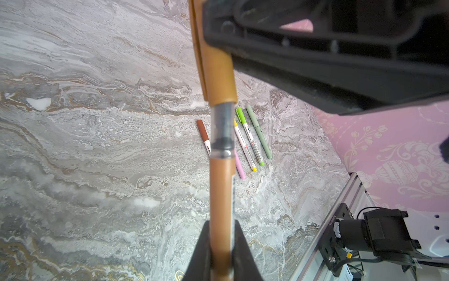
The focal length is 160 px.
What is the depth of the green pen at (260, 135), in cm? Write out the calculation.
Physical size ≈ 13.9 cm
Edge pixels: (248, 105), (270, 158)
Size in the image = √((270 - 248)² + (158 - 105)²) = 57 px
Depth = focal length × physical size / size in the image = 160 × 13.9 / 57 = 39.0 cm
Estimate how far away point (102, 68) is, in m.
0.259
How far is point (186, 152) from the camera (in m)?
0.281
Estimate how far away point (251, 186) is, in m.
0.328
